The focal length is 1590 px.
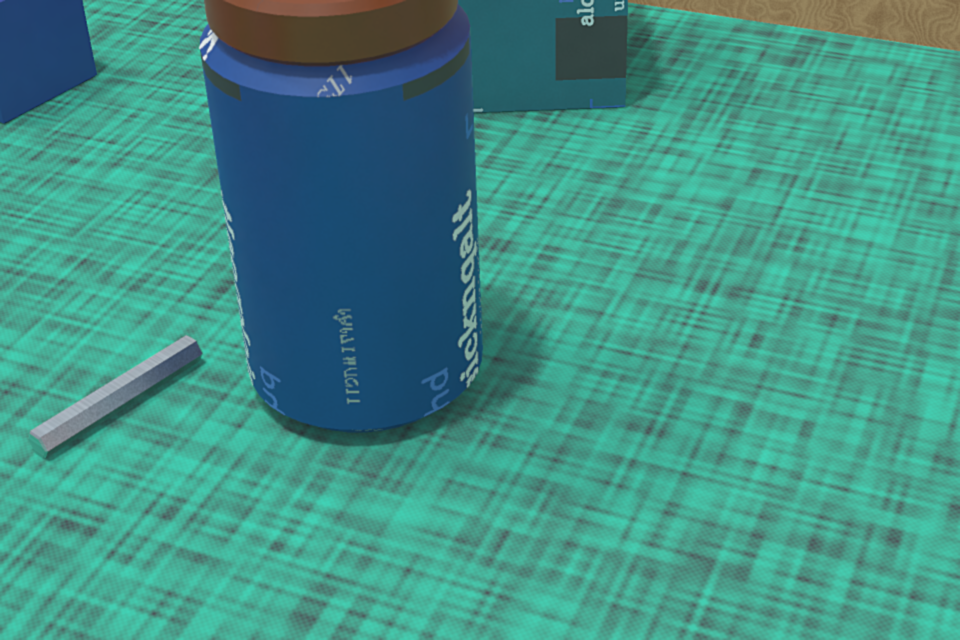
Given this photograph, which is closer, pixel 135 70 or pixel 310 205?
pixel 310 205

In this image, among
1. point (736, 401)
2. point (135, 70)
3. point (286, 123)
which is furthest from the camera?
point (135, 70)

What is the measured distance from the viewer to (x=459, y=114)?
1.225 feet

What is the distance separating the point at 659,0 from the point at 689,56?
391mm

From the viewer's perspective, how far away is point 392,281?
382mm

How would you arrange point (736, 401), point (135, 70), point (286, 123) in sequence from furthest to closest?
point (135, 70)
point (736, 401)
point (286, 123)

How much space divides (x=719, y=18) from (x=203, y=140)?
0.204 metres

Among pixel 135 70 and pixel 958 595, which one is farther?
pixel 135 70

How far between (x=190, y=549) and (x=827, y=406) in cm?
16.8

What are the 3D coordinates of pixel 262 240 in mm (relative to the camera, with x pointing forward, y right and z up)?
(380, -52, 19)

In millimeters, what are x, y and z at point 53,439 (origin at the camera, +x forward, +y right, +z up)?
(408, -110, -31)

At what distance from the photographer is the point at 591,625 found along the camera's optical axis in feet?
1.174

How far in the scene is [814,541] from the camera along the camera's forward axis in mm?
377

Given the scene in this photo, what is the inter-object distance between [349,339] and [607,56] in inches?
7.57

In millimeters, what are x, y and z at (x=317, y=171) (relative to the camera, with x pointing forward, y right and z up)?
(361, -37, 34)

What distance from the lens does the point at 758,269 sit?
1.540 feet

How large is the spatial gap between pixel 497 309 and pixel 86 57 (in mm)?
211

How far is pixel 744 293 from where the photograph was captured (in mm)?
460

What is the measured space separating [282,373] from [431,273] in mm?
49

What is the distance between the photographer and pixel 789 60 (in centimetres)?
57.6

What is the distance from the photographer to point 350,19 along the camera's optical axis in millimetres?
342

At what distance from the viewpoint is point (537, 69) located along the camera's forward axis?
541mm
